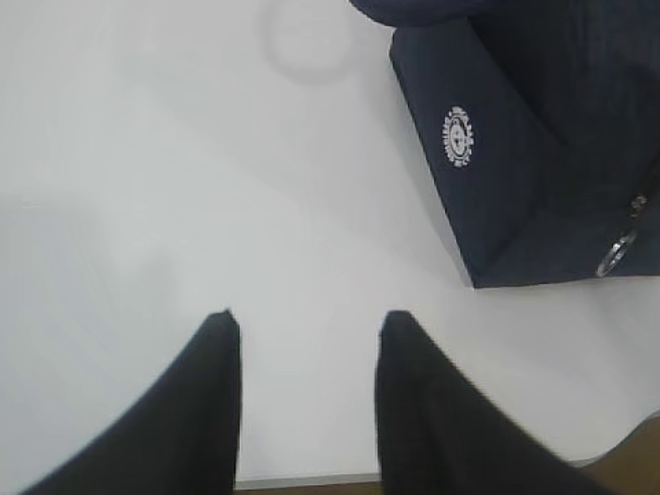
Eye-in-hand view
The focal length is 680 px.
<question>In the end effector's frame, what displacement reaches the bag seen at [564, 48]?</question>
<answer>0.103 metres to the right; 0.027 metres up; 0.175 metres forward</answer>
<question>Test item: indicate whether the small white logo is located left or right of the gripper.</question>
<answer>right</answer>
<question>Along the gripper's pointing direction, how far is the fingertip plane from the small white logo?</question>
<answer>0.257 metres</answer>
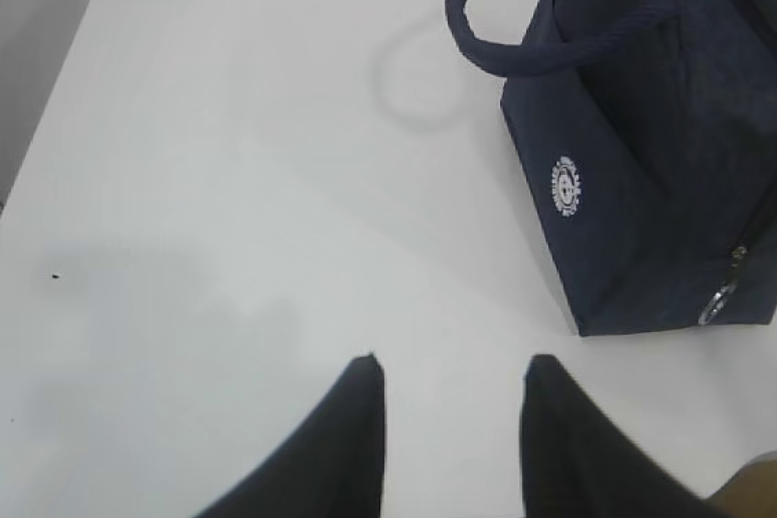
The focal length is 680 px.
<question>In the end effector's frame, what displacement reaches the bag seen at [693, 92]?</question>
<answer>0.094 metres to the right; 0.029 metres up; 0.167 metres forward</answer>
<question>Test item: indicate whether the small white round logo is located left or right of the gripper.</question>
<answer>right</answer>
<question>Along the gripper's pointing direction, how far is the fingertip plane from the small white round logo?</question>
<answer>0.259 metres</answer>
